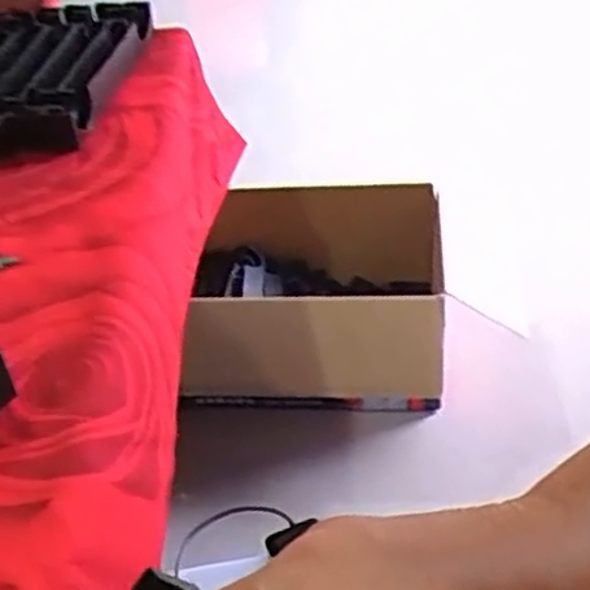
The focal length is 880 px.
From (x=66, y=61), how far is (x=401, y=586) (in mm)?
589

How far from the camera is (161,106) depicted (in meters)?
0.64

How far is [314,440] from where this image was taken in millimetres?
1141

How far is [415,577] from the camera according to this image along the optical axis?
222 millimetres

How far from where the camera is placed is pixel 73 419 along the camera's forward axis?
1.331ft

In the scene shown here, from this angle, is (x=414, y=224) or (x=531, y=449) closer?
(x=531, y=449)

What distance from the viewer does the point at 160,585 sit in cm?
31.3

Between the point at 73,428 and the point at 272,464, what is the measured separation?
74.0cm

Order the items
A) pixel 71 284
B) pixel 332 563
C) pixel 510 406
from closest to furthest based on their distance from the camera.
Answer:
1. pixel 332 563
2. pixel 71 284
3. pixel 510 406

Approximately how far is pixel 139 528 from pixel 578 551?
0.24m

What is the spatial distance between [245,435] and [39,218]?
2.030 feet

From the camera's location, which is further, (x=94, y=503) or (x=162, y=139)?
(x=162, y=139)

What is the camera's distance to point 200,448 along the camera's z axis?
3.570ft

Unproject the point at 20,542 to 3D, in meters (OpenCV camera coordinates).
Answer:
(-0.114, 0.103, 0.357)

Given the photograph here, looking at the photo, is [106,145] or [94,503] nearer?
[94,503]

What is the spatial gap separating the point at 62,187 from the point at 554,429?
754mm

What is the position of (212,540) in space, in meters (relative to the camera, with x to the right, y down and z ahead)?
(-0.078, 0.229, 0.811)

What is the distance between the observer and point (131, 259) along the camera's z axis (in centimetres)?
50.4

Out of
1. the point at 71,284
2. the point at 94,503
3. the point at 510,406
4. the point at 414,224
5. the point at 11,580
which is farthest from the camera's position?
the point at 414,224

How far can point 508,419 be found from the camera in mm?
1067

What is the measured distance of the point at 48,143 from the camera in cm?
58.8

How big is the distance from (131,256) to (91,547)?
188 millimetres

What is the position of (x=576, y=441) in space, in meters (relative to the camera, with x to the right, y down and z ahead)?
(0.360, 0.188, 1.134)
